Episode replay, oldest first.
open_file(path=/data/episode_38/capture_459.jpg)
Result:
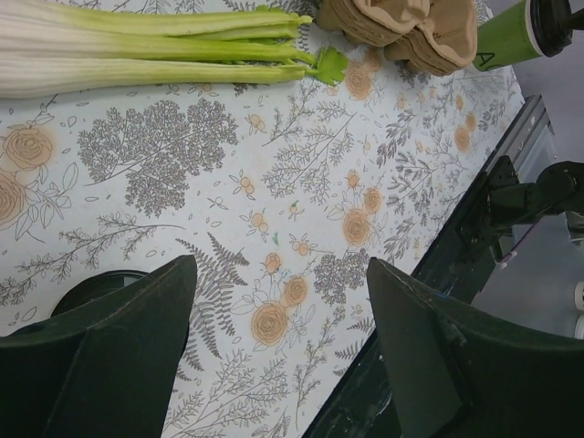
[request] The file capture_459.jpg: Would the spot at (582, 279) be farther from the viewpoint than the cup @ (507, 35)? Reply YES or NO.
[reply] YES
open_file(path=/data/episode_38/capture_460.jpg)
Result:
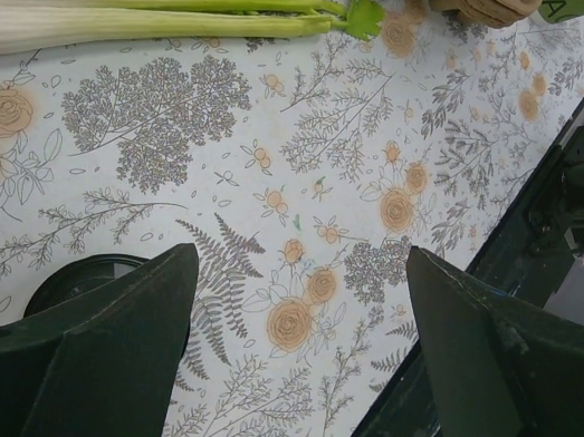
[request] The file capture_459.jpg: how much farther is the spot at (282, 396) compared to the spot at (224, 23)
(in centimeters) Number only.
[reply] 4.8
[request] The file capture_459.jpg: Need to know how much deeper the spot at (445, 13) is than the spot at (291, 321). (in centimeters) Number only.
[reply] 8.5
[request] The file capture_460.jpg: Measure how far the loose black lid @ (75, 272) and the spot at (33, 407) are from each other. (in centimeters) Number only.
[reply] 22.1
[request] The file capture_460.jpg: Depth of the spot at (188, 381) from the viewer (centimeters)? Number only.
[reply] 30.6
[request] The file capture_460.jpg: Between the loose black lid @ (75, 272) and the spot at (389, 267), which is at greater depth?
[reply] spot at (389, 267)
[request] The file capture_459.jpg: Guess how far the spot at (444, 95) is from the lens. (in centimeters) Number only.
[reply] 51.4
